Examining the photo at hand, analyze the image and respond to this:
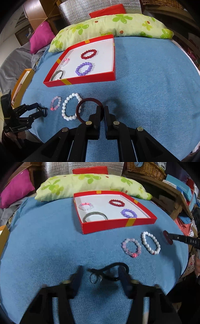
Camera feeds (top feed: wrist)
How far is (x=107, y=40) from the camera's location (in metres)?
0.318

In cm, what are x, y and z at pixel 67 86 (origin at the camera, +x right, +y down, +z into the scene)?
(-10.3, -0.4, 21.8)

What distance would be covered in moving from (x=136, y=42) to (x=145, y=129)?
32.2 cm

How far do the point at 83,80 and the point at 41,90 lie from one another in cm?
23.1

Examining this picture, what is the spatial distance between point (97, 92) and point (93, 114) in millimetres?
81

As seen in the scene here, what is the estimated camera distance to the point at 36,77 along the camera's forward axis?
37.5 centimetres

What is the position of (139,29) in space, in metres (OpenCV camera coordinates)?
(0.181, -0.281, 0.256)

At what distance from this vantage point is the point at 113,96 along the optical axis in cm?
16.1

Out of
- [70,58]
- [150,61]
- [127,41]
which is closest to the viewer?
[150,61]

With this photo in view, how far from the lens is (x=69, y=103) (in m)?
0.181

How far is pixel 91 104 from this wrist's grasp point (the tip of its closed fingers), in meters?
0.043

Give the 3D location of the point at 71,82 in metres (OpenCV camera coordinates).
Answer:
(-0.084, -0.016, 0.205)

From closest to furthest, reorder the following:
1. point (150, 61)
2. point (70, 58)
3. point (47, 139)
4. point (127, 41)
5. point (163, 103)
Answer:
point (163, 103) < point (47, 139) < point (150, 61) < point (127, 41) < point (70, 58)

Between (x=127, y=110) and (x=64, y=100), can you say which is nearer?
(x=127, y=110)

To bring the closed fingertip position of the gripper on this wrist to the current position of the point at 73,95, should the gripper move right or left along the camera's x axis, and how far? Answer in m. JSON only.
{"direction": "left", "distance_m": 0.071}

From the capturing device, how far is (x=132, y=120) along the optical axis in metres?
0.122

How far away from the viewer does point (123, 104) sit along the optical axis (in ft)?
0.472

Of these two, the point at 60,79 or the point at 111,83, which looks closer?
the point at 111,83

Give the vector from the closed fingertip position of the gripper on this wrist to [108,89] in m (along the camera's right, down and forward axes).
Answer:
(0.016, -0.034, 0.044)

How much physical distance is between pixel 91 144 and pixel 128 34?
0.441 metres

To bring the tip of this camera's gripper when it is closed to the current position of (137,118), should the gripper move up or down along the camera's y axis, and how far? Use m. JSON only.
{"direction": "down", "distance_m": 0.019}

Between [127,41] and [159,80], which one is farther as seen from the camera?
[127,41]

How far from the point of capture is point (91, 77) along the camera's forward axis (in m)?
0.182

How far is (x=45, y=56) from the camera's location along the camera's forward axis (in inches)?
21.03

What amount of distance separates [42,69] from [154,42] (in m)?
0.710

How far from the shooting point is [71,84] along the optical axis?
217 mm

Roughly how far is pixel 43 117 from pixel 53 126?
65 millimetres
